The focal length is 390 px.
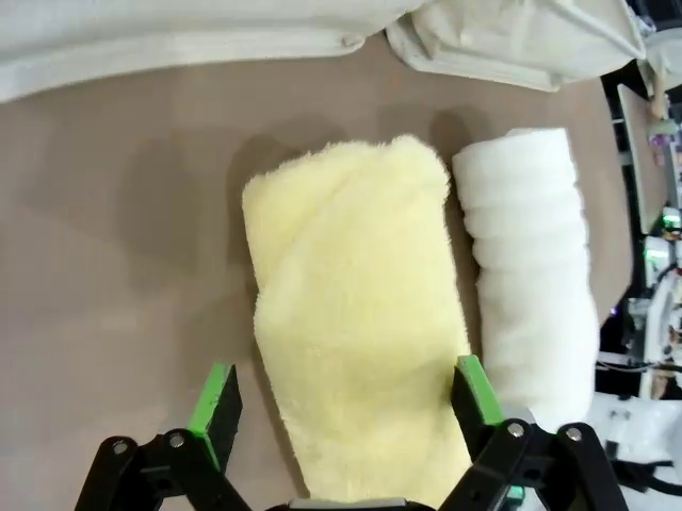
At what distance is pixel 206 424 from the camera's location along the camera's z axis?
98 millimetres

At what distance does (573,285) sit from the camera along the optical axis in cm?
20.7

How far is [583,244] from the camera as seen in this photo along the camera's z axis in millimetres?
213

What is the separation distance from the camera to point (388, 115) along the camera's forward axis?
0.731 ft

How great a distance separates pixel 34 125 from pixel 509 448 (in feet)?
0.655

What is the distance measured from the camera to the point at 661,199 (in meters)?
1.499

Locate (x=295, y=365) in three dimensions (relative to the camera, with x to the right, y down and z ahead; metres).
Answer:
(-0.016, 0.037, 0.135)

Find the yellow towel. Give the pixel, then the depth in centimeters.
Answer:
(352,267), 12.6 centimeters

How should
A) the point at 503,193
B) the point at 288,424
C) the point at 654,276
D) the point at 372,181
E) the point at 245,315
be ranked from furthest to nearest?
the point at 654,276 > the point at 503,193 > the point at 245,315 > the point at 288,424 > the point at 372,181

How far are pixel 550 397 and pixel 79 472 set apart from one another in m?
0.267

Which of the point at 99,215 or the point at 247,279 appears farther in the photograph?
the point at 247,279

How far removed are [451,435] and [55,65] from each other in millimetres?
219

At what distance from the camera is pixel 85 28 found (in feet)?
0.305

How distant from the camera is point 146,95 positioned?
0.144 m

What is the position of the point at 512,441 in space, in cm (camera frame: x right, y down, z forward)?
(4.5, 4.7, 8.6)

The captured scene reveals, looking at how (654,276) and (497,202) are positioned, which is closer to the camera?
(497,202)

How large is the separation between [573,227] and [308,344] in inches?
7.10

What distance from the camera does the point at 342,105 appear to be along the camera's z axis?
204mm
